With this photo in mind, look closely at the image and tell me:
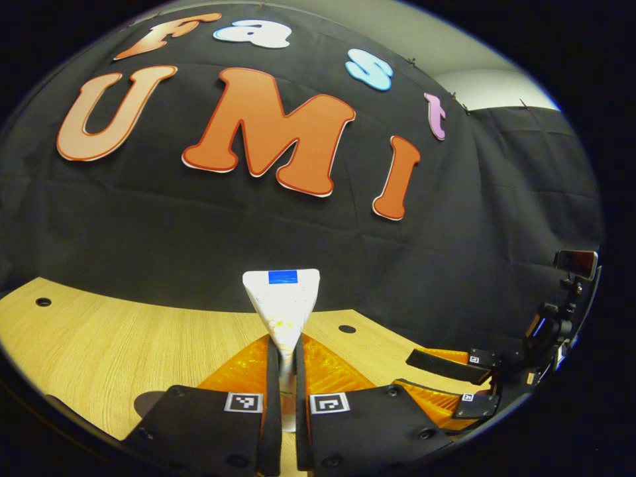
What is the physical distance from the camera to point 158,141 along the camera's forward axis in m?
0.316

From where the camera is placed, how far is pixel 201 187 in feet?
1.324

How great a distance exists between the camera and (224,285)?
19.52 inches

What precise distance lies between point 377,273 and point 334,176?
44.2 cm

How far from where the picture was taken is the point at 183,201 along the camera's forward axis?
1.278 feet

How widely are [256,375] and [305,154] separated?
1.733 feet

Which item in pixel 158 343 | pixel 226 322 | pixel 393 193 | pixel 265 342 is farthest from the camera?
pixel 393 193

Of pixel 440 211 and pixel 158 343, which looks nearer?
pixel 158 343

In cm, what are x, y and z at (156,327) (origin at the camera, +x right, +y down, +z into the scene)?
(-34.9, 22.7, 33.0)

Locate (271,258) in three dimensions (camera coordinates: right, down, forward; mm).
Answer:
(-120, 58, 545)

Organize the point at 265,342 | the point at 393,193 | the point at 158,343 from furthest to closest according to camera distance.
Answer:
the point at 393,193
the point at 158,343
the point at 265,342

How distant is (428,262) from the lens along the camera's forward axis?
2.464ft

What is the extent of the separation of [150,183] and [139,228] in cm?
11.9

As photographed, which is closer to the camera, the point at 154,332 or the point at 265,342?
the point at 265,342

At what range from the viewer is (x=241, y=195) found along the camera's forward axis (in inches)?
18.02

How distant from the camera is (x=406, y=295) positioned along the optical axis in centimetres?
74.1

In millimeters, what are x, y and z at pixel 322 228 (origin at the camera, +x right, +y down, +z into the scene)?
(15, -31, 599)

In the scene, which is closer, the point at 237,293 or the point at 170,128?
the point at 170,128

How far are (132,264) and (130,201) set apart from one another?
17.2 cm

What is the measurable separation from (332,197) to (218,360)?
1.745ft

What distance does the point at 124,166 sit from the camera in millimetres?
288

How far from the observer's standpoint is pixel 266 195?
1.604 feet

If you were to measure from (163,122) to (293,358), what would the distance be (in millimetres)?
528
